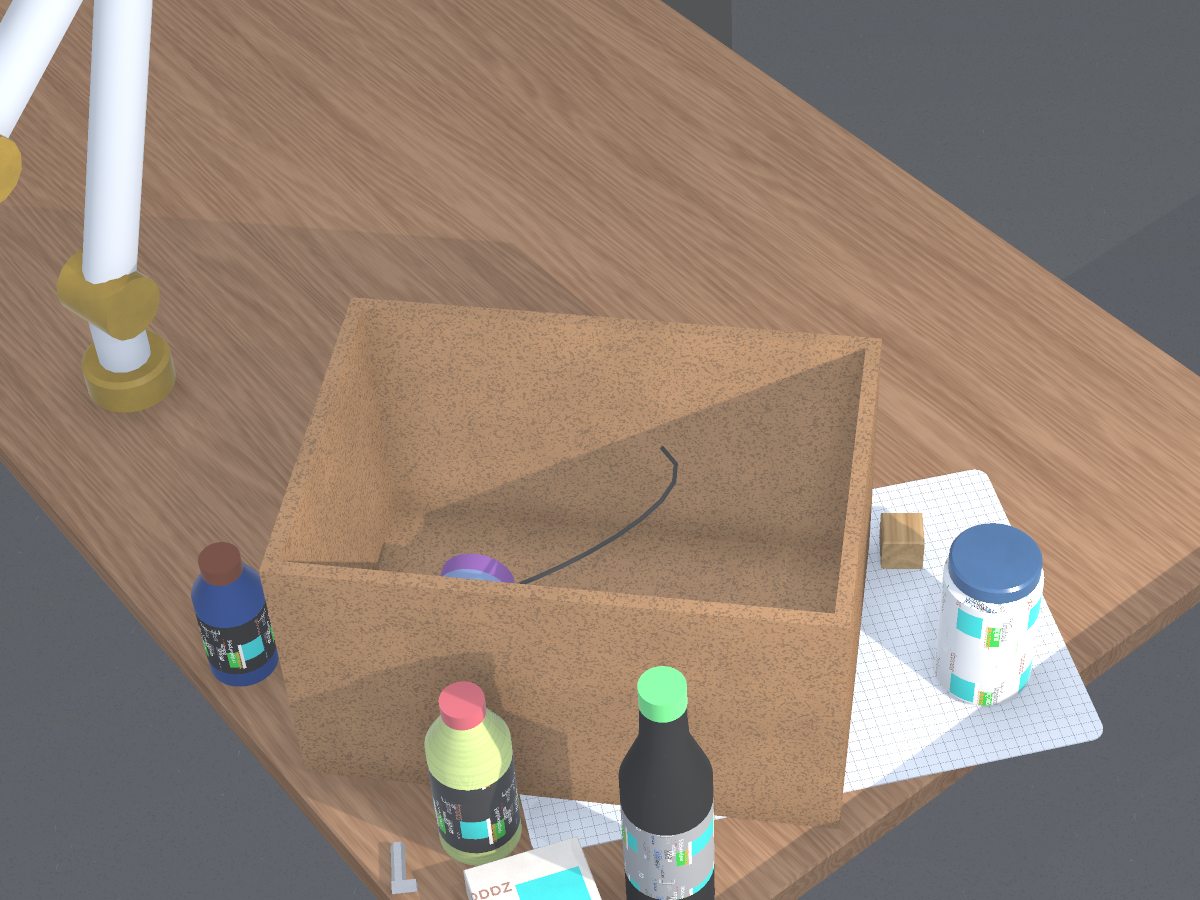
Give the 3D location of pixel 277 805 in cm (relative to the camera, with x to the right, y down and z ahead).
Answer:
(-33.1, 36.5, 237.9)

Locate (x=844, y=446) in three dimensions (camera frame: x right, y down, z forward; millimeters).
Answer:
(178, -3, 1683)

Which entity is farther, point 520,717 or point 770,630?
point 520,717

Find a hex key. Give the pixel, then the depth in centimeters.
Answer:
(400, 871), 158.2 centimeters

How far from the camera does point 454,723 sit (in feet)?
4.917

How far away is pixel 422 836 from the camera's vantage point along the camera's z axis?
1611 mm

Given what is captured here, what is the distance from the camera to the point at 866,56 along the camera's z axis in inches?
125.65

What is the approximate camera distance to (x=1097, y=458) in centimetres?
182.7

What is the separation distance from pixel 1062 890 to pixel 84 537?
103.5 centimetres

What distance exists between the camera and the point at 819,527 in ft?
5.747

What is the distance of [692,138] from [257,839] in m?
0.838

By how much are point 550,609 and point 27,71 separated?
1.790 ft

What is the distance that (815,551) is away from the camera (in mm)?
1768

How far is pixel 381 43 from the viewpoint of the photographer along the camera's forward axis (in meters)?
2.240

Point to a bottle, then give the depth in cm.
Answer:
(472, 777), 151.8 cm

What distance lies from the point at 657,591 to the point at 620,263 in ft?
1.229

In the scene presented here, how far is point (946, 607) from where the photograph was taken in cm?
161.4

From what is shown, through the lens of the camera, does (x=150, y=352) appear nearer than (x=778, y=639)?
No

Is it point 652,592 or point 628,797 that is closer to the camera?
point 628,797
